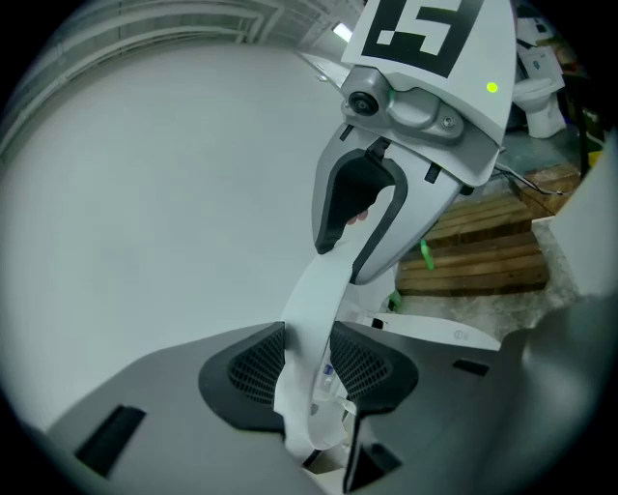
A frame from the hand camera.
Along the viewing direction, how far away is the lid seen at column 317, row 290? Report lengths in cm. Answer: 11.3 centimeters
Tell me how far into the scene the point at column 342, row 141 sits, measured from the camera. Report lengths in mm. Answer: 94 millimeters
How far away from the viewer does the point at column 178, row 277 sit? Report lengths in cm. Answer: 35.0 centimeters
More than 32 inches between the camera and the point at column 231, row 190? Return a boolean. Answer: false
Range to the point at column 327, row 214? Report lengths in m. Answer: 0.118 meters
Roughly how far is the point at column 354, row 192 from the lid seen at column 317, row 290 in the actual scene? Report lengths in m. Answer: 0.091 meters
